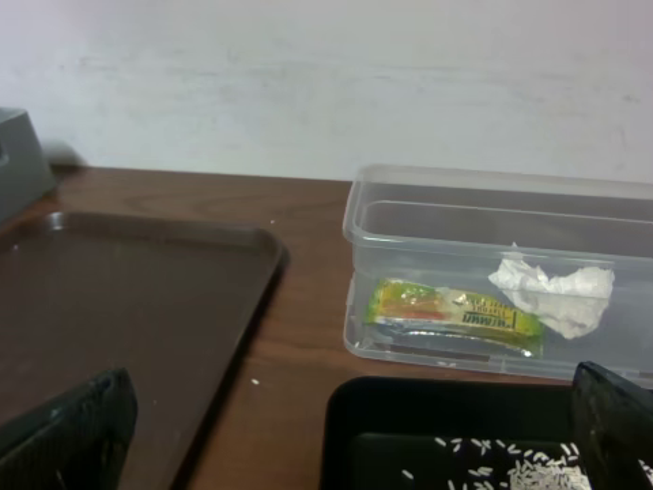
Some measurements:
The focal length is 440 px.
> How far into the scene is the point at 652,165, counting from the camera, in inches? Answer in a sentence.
The camera sees the point at 652,165 at a depth of 21.0 inches.
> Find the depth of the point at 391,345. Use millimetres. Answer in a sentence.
The range from the camera to the point at 391,345 is 330 millimetres.
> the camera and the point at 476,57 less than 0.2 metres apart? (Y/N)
N
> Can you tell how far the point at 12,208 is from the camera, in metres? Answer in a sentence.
The point at 12,208 lies at roughly 0.533 metres from the camera.
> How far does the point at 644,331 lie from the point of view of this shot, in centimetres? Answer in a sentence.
The point at 644,331 sits 33.3 centimetres from the camera.
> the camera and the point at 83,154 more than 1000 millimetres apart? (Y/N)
N
